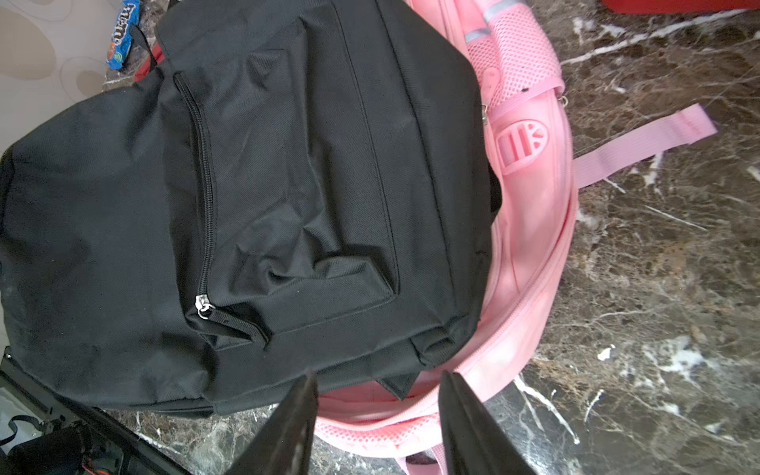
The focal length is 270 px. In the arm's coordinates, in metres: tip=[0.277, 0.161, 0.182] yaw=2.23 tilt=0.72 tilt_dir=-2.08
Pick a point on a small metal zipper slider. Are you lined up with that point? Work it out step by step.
Small metal zipper slider: pixel (204, 305)
Going straight down, the gripper lands at: (422, 344)
Offset right in the image ≈ -0.166 m
Offset up in the image ≈ 0.020 m
Image right, in the arm's axes = (cos(yaw), sin(yaw)) = (cos(2.23), sin(2.23)) = (-0.612, 0.790)
Image up, in the arm's axes = (-sin(yaw), cos(yaw)) = (-0.790, -0.612)
Move = offset right · image right + offset up · image up = -0.166 · (-0.612, 0.790) + 0.020 · (-0.790, -0.612) = (0.086, -0.143) m
New position = tip + move = (0.277, 0.161) + (0.086, -0.143) = (0.363, 0.018) m
Distance to move = √(0.086² + (-0.143)²) = 0.167 m
Lined up (within 0.02 m)? 0.167 ≥ 0.02, so no
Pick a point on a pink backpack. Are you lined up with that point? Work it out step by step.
Pink backpack: pixel (370, 424)
Going straight down, the gripper lands at: (422, 344)
Offset right in the image ≈ -0.043 m
Offset up in the image ≈ -0.058 m
Image right, in the arm's axes = (cos(yaw), sin(yaw)) = (cos(2.23), sin(2.23)) = (-0.612, 0.790)
Image up, in the arm's axes = (-sin(yaw), cos(yaw)) = (-0.790, -0.612)
Move = offset right · image right + offset up · image up = -0.043 · (-0.612, 0.790) + (-0.058) · (-0.790, -0.612) = (0.072, 0.002) m
New position = tip + move = (0.277, 0.161) + (0.072, 0.002) = (0.349, 0.163) m
Distance to move = √(0.072² + 0.002²) = 0.072 m
Lined up (within 0.02 m)? 0.072 ≥ 0.02, so no
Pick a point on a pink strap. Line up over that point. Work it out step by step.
Pink strap: pixel (684, 127)
Going straight down, the gripper lands at: (422, 344)
Offset right in the image ≈ 0.201 m
Offset up in the image ≈ 0.154 m
Image right, in the arm's axes = (cos(yaw), sin(yaw)) = (cos(2.23), sin(2.23)) = (-0.612, 0.790)
Image up, in the arm's axes = (-sin(yaw), cos(yaw)) = (-0.790, -0.612)
Move = offset right · image right + offset up · image up = 0.201 · (-0.612, 0.790) + 0.154 · (-0.790, -0.612) = (-0.245, 0.065) m
New position = tip + move = (0.277, 0.161) + (-0.245, 0.065) = (0.032, 0.226) m
Distance to move = √((-0.245)² + 0.065²) = 0.253 m
Lined up before moving (within 0.02 m)? 0.253 ≥ 0.02, so no
